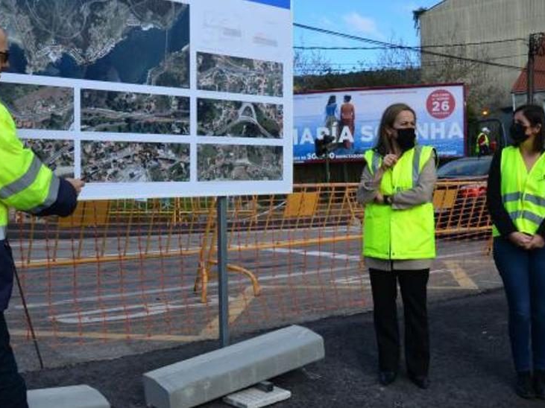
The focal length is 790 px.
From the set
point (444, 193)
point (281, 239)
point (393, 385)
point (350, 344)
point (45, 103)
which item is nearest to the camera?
point (45, 103)

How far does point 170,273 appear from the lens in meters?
9.70

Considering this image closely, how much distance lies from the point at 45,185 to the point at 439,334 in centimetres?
388

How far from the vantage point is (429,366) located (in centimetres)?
515

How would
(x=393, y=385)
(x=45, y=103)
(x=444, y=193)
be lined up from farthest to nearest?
(x=444, y=193) > (x=393, y=385) > (x=45, y=103)

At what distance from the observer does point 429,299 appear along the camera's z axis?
25.0 feet

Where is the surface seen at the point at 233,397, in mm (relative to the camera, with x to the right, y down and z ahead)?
(-208, 1049, 4328)

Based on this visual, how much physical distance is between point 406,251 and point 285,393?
1.05m

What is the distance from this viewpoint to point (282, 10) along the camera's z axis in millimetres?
4921

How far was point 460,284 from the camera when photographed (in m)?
8.56

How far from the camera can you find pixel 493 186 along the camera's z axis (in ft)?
15.1

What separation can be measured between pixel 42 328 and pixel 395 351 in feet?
10.6

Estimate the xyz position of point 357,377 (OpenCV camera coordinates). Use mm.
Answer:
(525, 1069, 4874)

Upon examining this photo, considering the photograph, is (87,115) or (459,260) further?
(459,260)

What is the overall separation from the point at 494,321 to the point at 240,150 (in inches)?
115

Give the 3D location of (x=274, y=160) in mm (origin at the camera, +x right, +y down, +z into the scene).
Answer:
(16, -274, 4999)

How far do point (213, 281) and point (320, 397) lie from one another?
4.53m

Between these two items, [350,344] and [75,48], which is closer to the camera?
[75,48]

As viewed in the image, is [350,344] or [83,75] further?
[350,344]

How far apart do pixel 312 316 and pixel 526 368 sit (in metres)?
2.58

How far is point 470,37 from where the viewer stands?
201 ft

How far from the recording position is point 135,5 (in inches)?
168

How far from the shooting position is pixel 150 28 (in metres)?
4.32
